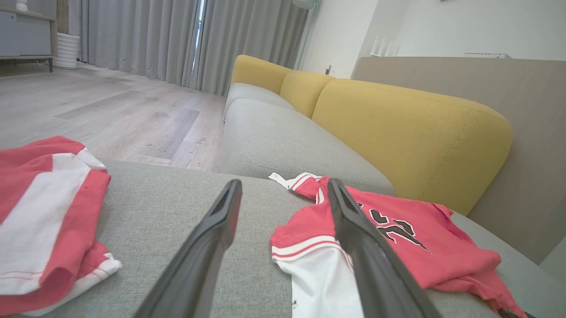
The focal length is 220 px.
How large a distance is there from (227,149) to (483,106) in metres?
0.886

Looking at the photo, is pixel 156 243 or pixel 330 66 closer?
pixel 156 243

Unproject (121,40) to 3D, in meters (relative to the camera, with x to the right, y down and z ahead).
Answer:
(-2.159, -1.718, 2.786)

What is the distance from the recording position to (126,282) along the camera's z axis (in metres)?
0.170

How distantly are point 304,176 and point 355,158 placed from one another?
0.471m

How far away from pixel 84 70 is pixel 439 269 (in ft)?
11.608

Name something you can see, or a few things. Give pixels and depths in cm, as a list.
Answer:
- red shorts (44, 199): 17.5 cm

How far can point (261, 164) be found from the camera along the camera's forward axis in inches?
23.61

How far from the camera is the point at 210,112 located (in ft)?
7.267

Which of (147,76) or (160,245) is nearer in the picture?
(160,245)

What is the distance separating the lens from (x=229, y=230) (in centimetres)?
8.3

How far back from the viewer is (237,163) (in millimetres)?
631

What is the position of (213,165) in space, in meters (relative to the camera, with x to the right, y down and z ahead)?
(-0.389, -0.016, 1.218)

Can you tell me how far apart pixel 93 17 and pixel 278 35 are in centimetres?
242.3

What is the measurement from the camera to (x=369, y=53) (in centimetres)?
175.4

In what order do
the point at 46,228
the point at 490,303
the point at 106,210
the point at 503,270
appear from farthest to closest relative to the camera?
the point at 503,270 > the point at 490,303 > the point at 106,210 > the point at 46,228

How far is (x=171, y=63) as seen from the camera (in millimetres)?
3043

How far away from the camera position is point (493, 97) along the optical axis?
0.812 meters
